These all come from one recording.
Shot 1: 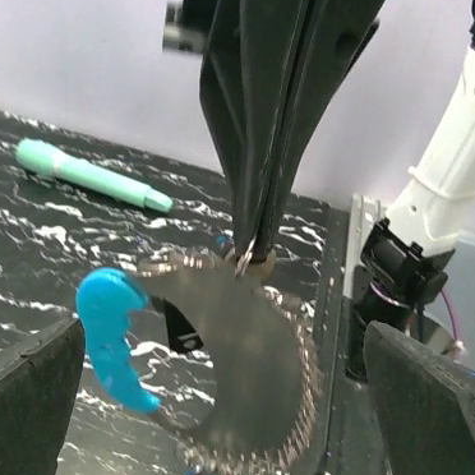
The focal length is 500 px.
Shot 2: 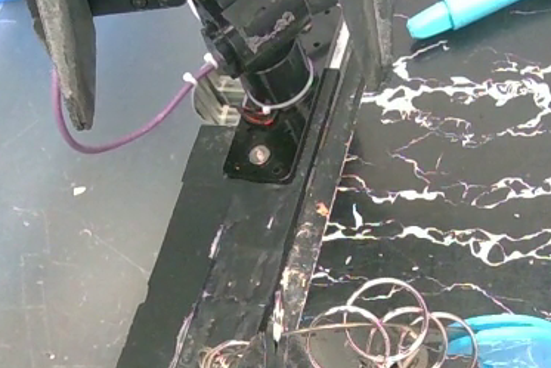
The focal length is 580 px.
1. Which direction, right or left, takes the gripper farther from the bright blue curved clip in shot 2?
left
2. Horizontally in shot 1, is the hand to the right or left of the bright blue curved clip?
right
